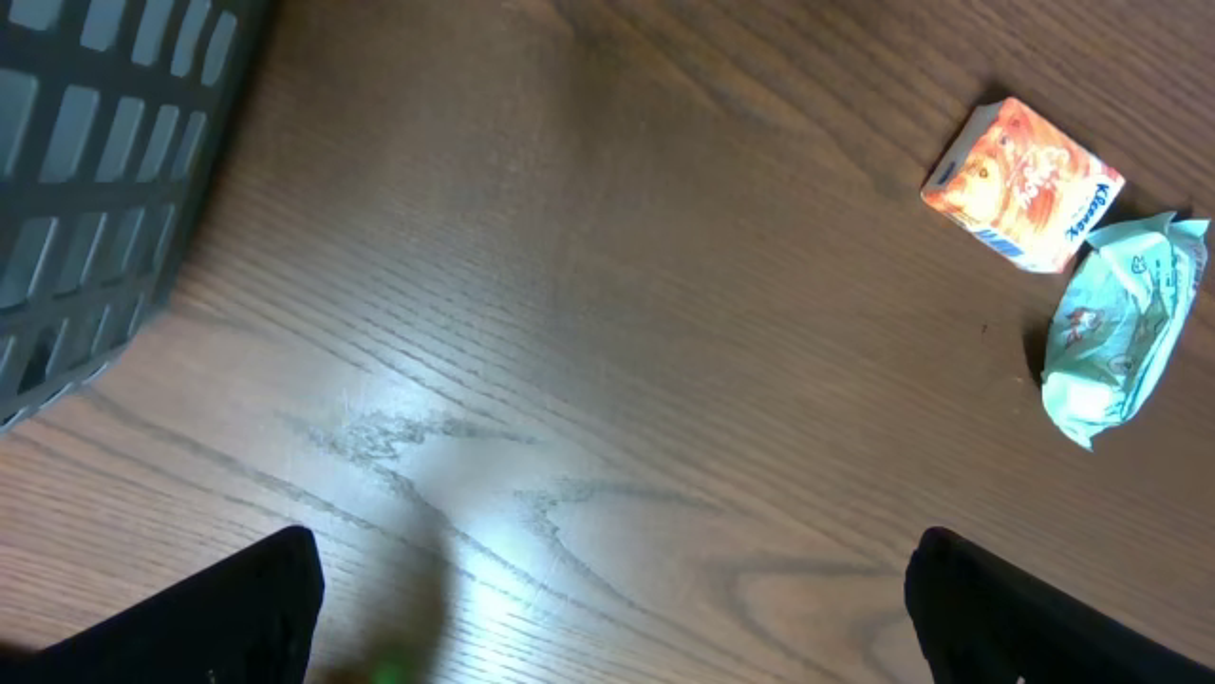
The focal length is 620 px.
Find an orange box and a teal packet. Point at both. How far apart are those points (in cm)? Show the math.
Orange box: at (1022, 187), depth: about 27.9 cm
Teal packet: at (1128, 297), depth: about 30.5 cm
Difference in the image plane: about 8.6 cm
Depth difference = 30.5 - 27.9 = 2.6 cm
Total distance = sqrt(difference in the image plane^2 + depth difference^2) = sqrt(8.6^2 + 2.6^2) = 9.0 cm
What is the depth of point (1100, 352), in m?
0.307
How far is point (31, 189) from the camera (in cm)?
14.6
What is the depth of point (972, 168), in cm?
27.8
